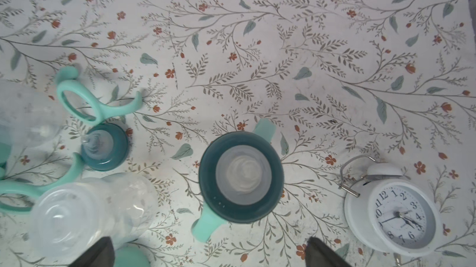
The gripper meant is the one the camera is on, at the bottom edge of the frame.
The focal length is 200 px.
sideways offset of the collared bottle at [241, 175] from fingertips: Right by 2 cm.
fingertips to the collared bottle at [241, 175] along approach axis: 5 cm.
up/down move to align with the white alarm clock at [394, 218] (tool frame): Down by 10 cm.
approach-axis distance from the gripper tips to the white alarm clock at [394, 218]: 11 cm.
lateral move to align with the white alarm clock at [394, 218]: Right by 22 cm.
